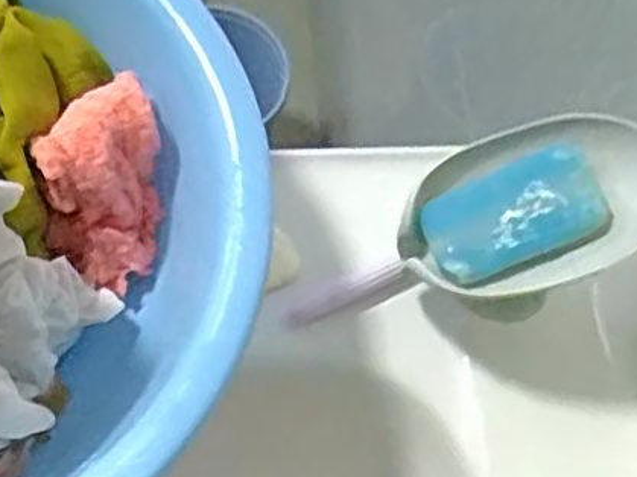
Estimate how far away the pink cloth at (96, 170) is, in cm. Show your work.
Edges: (84, 93), (124, 295)
Real size ≈ 9.9 cm
Size in the image = √((124 - 84)² + (295 - 93)²) = 206 px
Focal length ≈ 920 px
Distance from the camera = focal length · real size / size in the image = 920 · 9.9 / 206 = 44.2 cm
